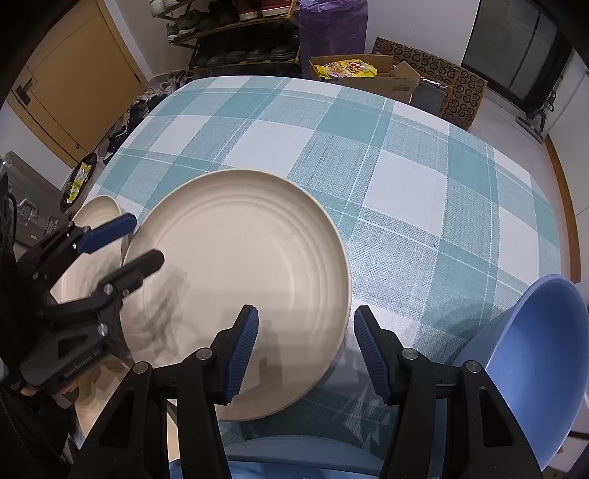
Q: I'm trying to tell which is farther from the camera, the spot at pixel 474,223 or the spot at pixel 307,412.
A: spot at pixel 474,223
Q: Please report the distance between the lens and the spot at pixel 446,397. Answer in cm.
A: 6
Q: Can you tell how far the spot at pixel 159,236 is from the camera? Answer in cm.
A: 19
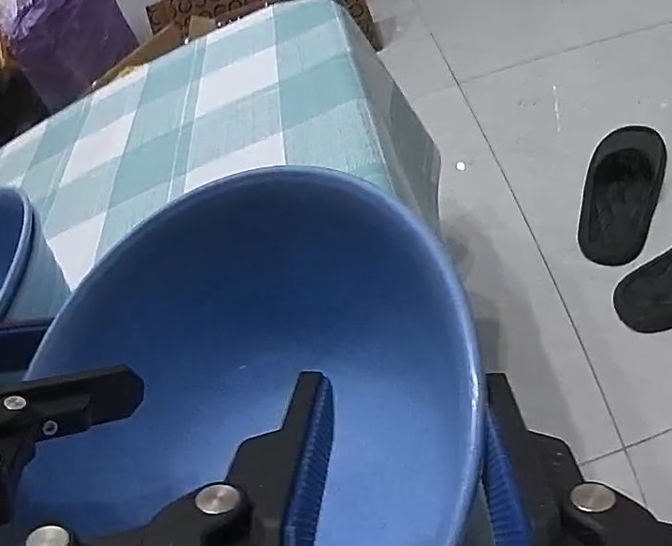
Q: I'm trying to tell which is farther from the camera, the spot at pixel 386,121 or the spot at pixel 418,263.
A: spot at pixel 386,121
Q: Please report the distance between the lens and the spot at pixel 90,491. Answer in cm.
A: 18
Q: Can you tell how far the spot at pixel 356,222 is from the camera? Answer in cm.
A: 16
